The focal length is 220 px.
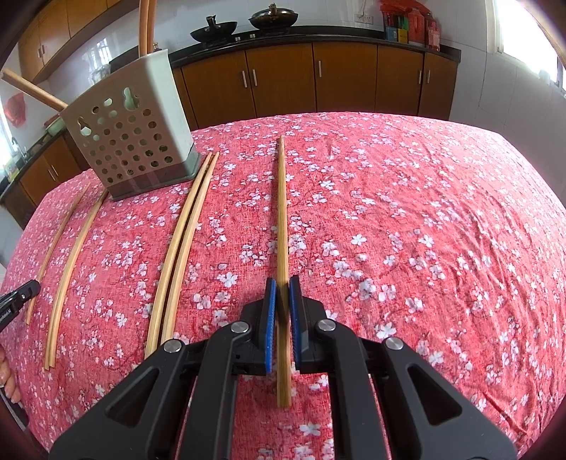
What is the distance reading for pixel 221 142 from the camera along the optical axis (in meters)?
0.27

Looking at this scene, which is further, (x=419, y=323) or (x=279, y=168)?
(x=279, y=168)

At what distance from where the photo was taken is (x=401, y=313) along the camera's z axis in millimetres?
111

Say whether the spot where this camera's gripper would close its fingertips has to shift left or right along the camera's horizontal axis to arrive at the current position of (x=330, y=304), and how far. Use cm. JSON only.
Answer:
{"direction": "right", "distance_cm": 2.7}

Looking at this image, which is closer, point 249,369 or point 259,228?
point 249,369

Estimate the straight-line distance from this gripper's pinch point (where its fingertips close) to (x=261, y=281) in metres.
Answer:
0.02

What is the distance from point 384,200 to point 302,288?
0.350 feet

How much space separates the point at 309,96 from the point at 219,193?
4.136 ft

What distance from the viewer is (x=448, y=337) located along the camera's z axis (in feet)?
0.31

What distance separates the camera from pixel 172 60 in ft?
3.83

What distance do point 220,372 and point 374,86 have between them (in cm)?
155.8

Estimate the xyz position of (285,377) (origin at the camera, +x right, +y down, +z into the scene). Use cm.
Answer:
(0.2, 7.6, 9.5)

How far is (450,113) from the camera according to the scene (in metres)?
1.20

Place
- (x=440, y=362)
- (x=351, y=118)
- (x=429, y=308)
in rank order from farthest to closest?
(x=351, y=118) → (x=429, y=308) → (x=440, y=362)

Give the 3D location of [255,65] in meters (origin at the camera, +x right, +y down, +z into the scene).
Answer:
(-0.150, -0.929, 0.974)

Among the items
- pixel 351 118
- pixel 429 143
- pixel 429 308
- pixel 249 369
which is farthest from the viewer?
pixel 351 118

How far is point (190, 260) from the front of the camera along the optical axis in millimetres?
152

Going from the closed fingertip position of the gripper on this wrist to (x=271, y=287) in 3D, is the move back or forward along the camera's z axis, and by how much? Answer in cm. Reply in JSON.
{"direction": "back", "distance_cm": 2.4}

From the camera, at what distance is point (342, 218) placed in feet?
0.54

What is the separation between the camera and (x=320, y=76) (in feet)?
3.46

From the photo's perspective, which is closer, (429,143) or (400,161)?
(400,161)

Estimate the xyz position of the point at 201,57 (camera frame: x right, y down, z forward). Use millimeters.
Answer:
(-454, -967, 877)

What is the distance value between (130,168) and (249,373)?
23.9 centimetres

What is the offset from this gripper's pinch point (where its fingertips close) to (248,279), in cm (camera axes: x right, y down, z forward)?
(-2.3, -0.5, 0.9)

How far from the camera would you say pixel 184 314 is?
12.5 cm

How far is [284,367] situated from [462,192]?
23.4cm

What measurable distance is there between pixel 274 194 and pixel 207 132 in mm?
195
